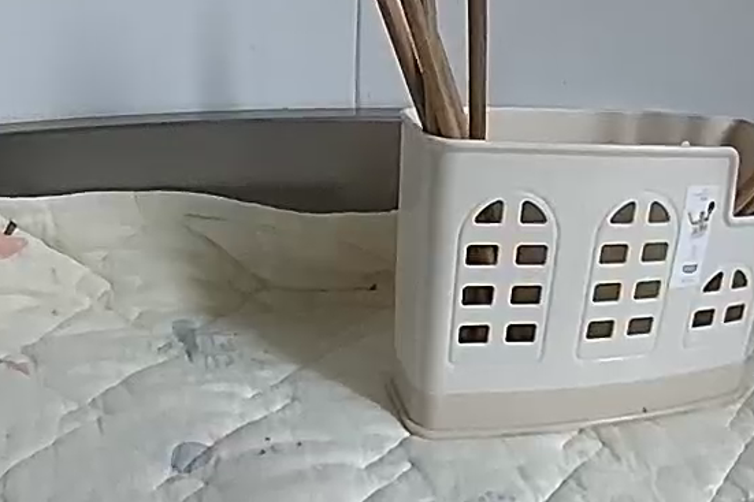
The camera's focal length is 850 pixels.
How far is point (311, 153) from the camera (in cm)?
50.1
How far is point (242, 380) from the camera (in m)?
0.435
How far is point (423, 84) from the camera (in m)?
0.328
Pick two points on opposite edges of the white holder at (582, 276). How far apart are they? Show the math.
Actual size ≈ 15.7 cm
Edges: (584, 425), (590, 113)
Size in pixels = √((590 - 584)² + (425 - 113)²) = 312 px
